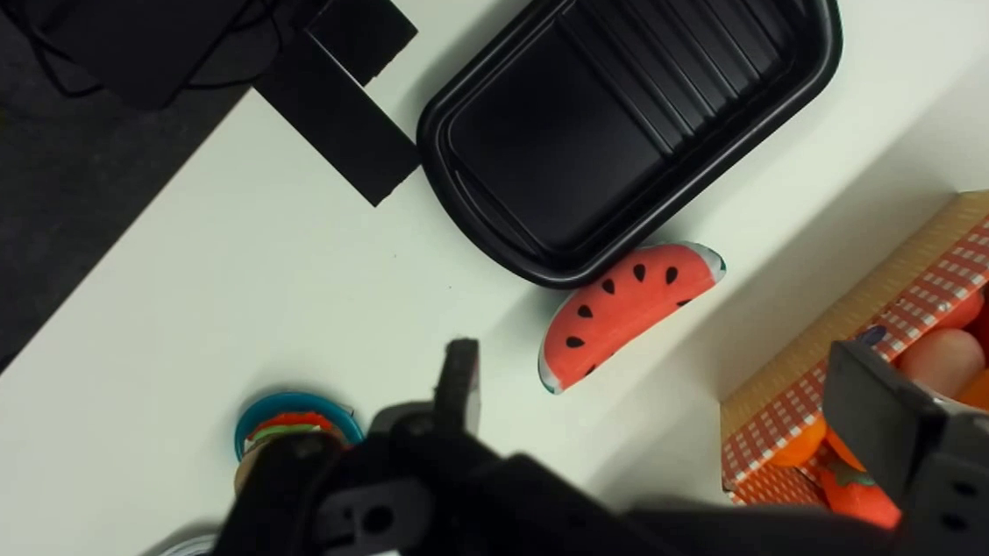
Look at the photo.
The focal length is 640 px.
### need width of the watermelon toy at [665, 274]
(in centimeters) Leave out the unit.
4.3

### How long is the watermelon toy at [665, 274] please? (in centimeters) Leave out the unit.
12.7

